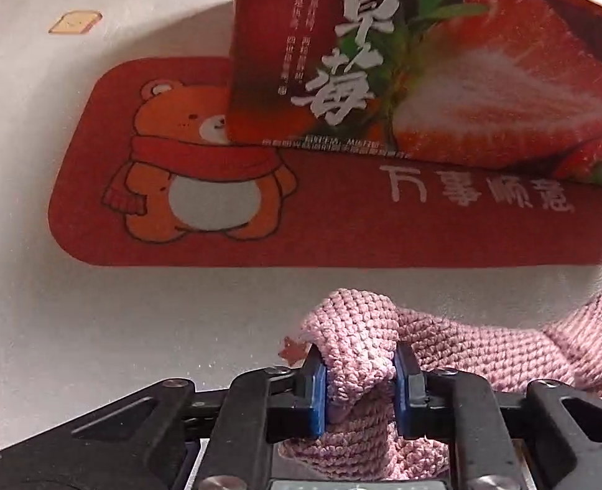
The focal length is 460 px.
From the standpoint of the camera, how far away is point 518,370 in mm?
153

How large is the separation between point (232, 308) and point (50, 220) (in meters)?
0.103

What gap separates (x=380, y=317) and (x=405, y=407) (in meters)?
0.045

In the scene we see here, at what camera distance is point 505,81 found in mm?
225

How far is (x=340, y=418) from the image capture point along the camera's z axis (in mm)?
128

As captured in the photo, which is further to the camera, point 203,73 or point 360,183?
point 203,73

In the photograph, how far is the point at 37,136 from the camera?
240 millimetres

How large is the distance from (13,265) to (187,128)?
0.127 metres

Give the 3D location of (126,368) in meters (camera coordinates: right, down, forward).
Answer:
(-0.070, 0.048, 0.170)

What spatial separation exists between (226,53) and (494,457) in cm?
32.2

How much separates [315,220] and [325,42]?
8.8 centimetres

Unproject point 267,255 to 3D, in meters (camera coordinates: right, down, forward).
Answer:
(-0.016, 0.005, 0.214)

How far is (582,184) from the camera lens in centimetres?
29.5

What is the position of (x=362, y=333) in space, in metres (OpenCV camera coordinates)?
(0.018, 0.026, 0.136)

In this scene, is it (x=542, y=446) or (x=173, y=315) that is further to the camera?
(x=173, y=315)

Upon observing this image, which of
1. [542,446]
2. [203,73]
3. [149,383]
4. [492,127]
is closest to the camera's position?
[542,446]

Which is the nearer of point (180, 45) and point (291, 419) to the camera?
point (291, 419)

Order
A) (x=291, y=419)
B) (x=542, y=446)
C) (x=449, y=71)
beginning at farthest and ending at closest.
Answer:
(x=449, y=71) > (x=291, y=419) > (x=542, y=446)

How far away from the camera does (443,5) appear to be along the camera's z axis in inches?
7.55

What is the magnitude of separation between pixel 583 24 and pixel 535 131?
78 millimetres

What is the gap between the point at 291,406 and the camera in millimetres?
96

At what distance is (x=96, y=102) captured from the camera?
0.873ft

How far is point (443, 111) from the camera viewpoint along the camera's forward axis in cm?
24.2
